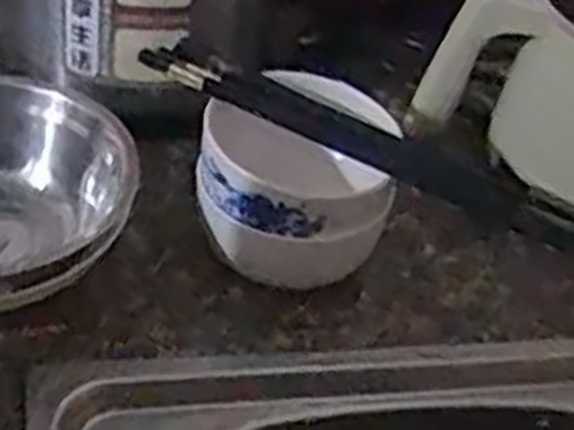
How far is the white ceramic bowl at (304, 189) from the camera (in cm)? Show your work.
Edges: (296, 71), (296, 291)
True size ≈ 11.8 cm
Size in the image = 291 − 71 = 220 px
Focal length ≈ 970 px
Depth = focal length × true size / size in the image = 970 × 11.8 / 220 = 52.0 cm
